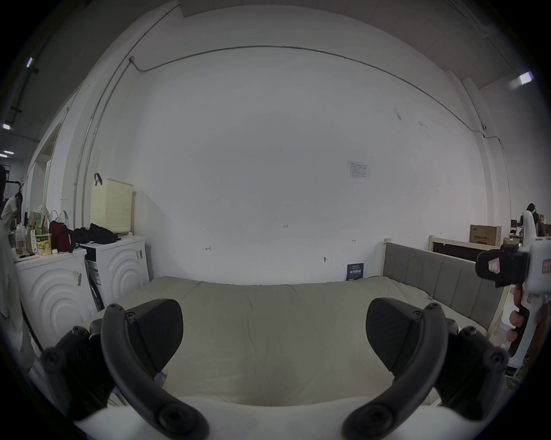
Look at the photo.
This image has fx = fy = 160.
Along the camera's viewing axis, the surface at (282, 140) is 1.28 m out.
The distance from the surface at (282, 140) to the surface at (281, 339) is 1.39 m.
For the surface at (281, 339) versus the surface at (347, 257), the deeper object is the surface at (347, 257).
